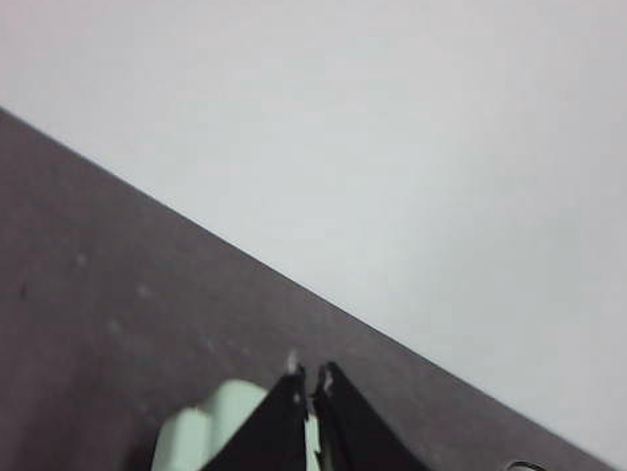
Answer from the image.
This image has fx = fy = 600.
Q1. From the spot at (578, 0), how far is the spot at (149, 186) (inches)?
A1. approximately 21.6 inches

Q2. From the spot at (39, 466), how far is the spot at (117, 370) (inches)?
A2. approximately 4.4 inches

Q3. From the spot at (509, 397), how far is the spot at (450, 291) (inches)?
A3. approximately 9.4 inches

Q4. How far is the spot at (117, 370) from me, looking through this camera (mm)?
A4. approximately 473 millimeters

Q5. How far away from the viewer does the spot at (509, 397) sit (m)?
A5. approximately 0.960 meters

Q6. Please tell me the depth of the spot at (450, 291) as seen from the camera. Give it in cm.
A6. approximately 85.6 centimeters

